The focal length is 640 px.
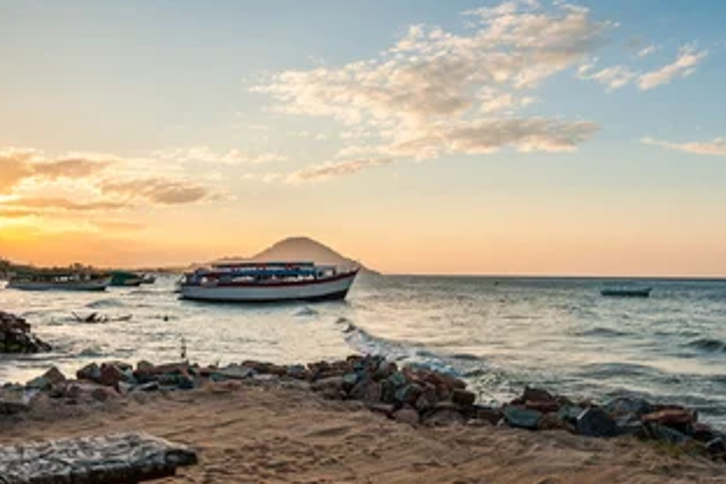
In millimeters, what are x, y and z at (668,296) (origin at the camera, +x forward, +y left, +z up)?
(67043, -32438, -6026)

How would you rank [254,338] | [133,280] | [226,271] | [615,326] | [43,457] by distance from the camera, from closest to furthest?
[43,457] < [254,338] < [615,326] < [226,271] < [133,280]

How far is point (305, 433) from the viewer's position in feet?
23.6

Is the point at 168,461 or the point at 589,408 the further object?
the point at 589,408

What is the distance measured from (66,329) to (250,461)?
1944 centimetres

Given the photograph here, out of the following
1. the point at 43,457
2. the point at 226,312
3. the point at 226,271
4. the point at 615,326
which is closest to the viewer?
the point at 43,457

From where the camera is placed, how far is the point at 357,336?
23.2 metres

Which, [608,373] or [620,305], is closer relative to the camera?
[608,373]

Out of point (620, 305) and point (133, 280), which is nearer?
point (620, 305)

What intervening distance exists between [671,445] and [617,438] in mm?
596

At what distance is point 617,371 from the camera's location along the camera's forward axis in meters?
15.4

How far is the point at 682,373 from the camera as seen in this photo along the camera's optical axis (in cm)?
1518

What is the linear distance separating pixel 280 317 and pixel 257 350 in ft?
47.8

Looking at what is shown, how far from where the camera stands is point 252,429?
739 cm

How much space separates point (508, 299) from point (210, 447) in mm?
55506

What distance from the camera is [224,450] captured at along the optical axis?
650cm

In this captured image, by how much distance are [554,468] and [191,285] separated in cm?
4252

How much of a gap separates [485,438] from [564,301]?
49.2 meters

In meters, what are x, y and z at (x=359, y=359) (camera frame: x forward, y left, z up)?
(13.96, 0.06, -2.64)

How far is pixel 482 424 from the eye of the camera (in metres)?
7.98

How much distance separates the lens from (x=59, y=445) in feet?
16.2

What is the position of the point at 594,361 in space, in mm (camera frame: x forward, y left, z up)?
(16898, -6230, -3273)

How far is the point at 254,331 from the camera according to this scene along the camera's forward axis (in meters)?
25.0
